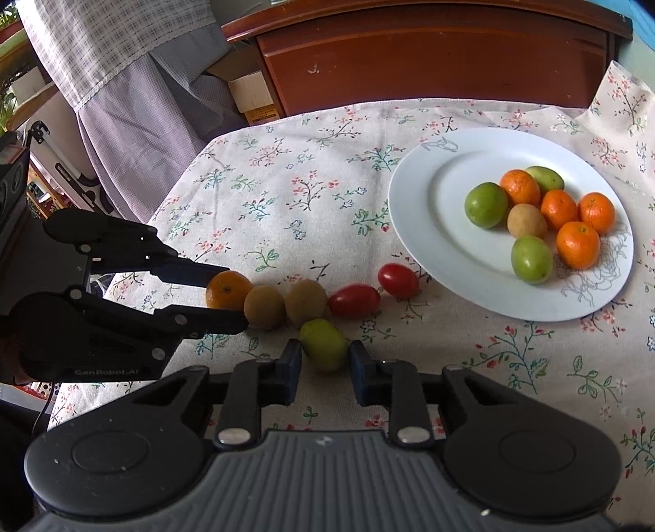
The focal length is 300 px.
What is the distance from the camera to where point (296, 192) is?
0.281m

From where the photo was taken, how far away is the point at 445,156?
239 mm

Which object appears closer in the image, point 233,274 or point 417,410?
point 417,410

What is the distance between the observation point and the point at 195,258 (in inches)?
10.47

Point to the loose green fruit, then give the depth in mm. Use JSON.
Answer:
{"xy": [324, 344], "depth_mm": 141}

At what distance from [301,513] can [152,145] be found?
644 mm

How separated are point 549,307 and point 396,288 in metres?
0.096

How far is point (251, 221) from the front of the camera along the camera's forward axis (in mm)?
274

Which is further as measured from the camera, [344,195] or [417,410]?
[344,195]

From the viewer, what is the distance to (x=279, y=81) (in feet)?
1.094

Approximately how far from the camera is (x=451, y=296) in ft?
0.571

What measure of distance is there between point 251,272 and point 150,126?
1.512ft

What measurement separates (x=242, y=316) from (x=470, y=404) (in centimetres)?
15.1

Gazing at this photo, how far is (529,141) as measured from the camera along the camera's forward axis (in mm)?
221

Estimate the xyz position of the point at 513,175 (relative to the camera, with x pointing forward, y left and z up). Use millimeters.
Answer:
(177, -134, 70)

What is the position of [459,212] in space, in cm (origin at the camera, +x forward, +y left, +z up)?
(20.6, -10.1, 4.6)

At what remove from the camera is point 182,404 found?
6.6cm
